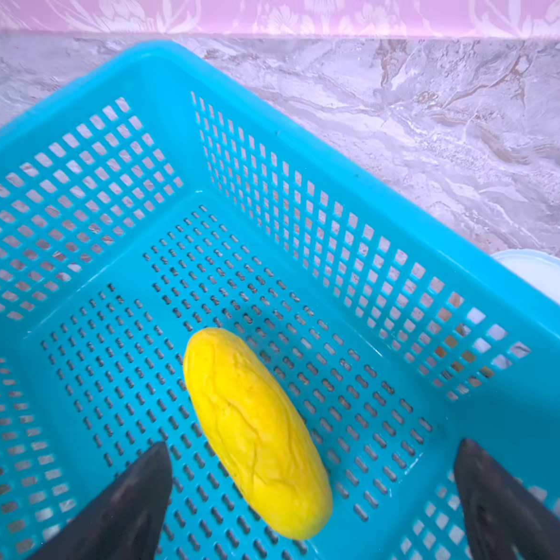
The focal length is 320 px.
Prompt: the long yellow toy fruit @ column 254, row 432 how wide
Report lengths in cm. Just the number.
Response: 4.7

Prompt: How do the long yellow toy fruit @ column 254, row 432 and the teal perforated plastic basket @ column 148, row 53 compare, which is closer to the camera?
Response: long yellow toy fruit

